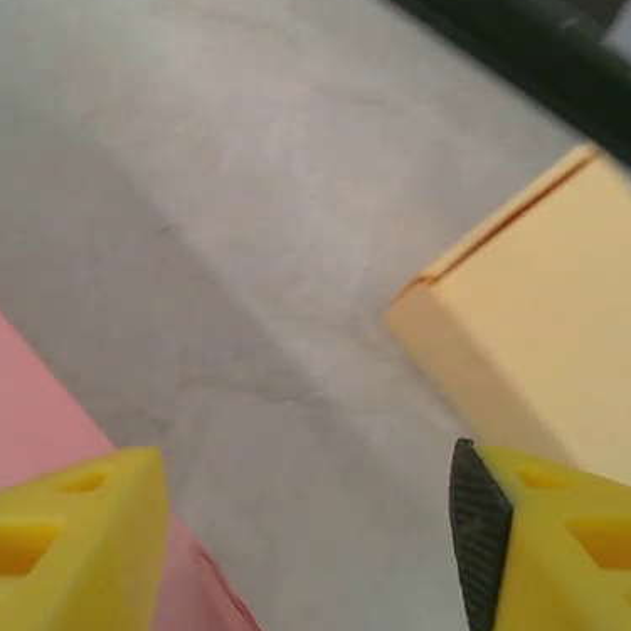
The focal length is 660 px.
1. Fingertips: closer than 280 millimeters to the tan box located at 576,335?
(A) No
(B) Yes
B
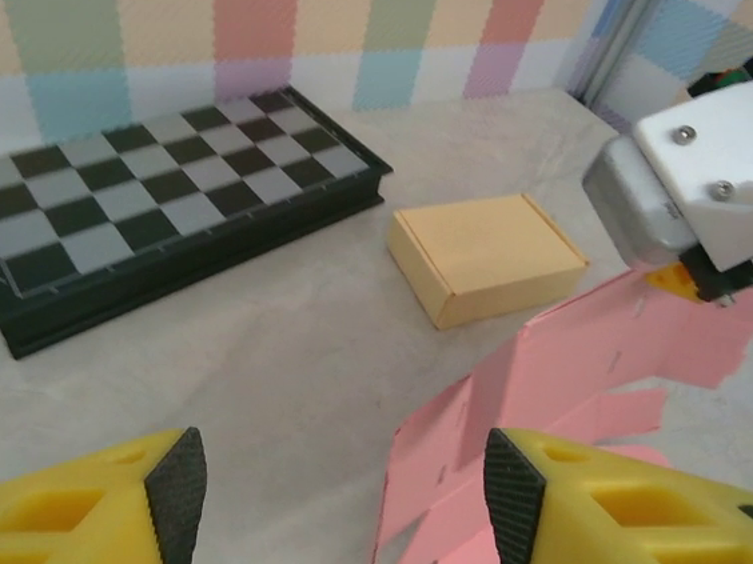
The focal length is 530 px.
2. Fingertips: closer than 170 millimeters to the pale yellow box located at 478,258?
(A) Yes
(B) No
B
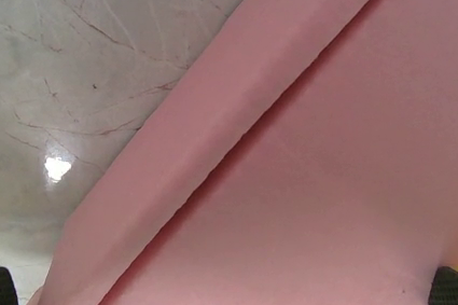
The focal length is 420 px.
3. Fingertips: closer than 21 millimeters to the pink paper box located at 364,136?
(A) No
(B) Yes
A
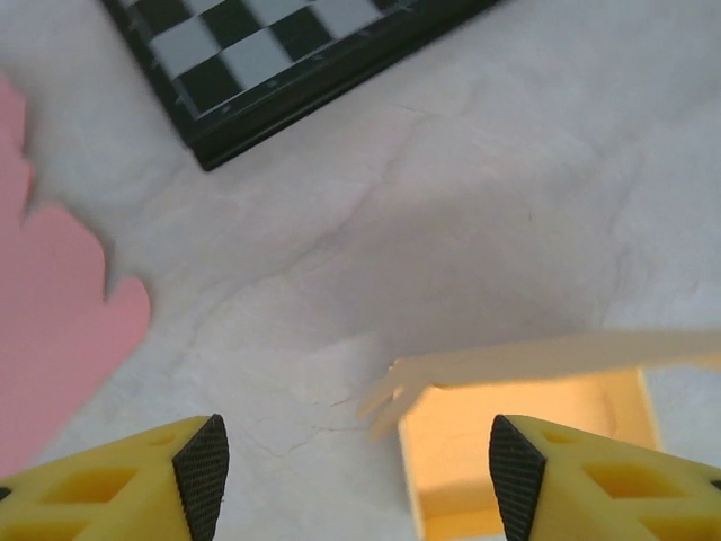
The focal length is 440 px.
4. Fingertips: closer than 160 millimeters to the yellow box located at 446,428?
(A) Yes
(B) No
B
